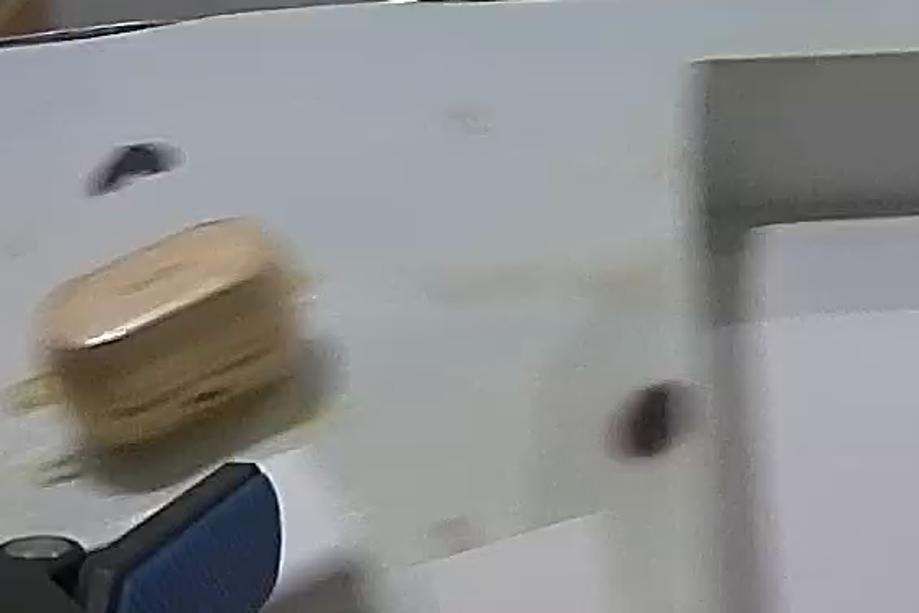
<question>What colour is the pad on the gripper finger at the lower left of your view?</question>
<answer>The pad is dark blue.</answer>
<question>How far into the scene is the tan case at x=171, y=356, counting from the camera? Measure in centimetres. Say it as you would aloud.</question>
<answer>Twenty-eight centimetres</answer>
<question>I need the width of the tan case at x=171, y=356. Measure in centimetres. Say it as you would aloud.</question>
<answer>Five centimetres</answer>
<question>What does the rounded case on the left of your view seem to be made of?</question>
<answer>It looks like smooth, shiny plastic, though the image is blurred.</answer>
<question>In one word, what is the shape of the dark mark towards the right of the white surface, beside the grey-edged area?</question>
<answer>Oval</answer>
